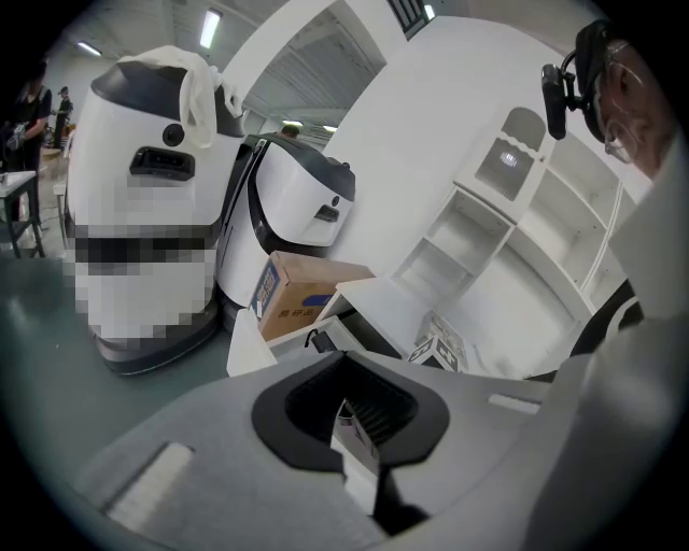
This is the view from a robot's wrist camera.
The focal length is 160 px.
<question>Tell me the distance from the camera to point x=371, y=308. Reply in plain English.</question>
<answer>It's 43.2 centimeters away.</answer>
<question>Say the depth of point x=360, y=311. Reply in plain English.</question>
<answer>Point x=360, y=311 sits about 40.2 centimeters away.</answer>
<question>Let me know the depth of point x=314, y=136. Reply in plain English.</question>
<answer>Maybe 437.1 centimeters.</answer>
